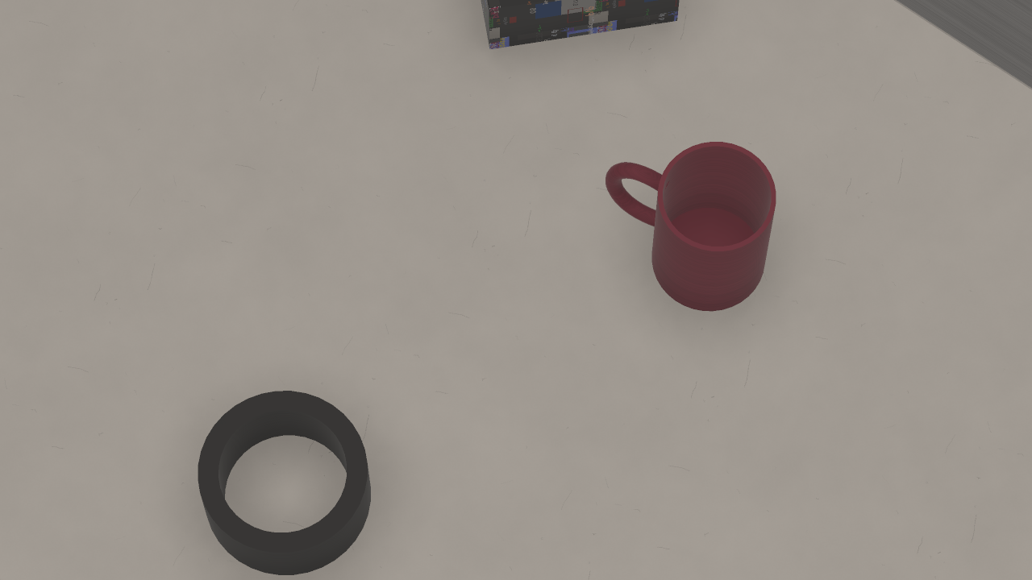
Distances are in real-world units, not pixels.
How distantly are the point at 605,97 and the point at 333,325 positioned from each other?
22.7 cm

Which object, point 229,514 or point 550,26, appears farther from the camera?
point 550,26

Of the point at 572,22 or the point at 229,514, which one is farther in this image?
the point at 572,22

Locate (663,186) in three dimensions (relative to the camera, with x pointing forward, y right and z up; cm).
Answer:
(208.3, 8.8, 6.1)

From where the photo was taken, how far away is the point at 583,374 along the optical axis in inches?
84.52

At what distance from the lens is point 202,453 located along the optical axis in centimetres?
207.9

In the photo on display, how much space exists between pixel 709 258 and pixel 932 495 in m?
0.203

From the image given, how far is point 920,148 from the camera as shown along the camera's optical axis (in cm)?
219.9

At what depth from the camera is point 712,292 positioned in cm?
213.1

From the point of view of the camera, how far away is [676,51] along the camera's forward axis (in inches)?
87.49

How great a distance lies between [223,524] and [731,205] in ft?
1.229

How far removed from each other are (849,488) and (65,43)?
1.868 feet

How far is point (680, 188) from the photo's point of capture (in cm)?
213.5

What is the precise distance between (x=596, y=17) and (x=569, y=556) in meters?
0.346

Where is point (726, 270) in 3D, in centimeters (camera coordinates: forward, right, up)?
(209.6, 12.6, 1.2)

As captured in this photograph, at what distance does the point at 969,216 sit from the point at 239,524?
496 mm

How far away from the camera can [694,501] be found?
2118 mm

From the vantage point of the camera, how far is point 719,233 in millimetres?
2175

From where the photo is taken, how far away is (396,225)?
2.181m

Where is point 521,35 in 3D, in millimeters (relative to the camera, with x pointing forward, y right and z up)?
(2211, 3, 160)
